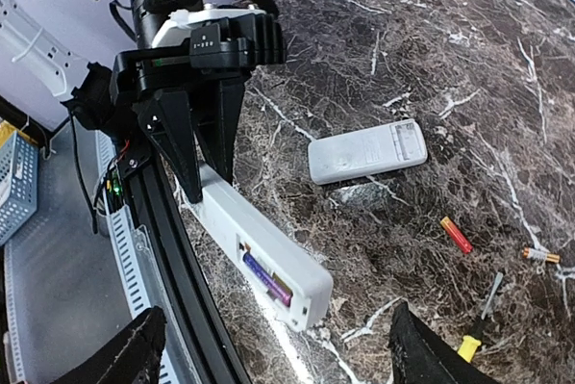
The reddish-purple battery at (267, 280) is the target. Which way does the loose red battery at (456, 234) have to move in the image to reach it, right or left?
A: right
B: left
B

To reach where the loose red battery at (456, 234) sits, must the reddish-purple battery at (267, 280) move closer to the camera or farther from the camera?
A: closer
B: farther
B

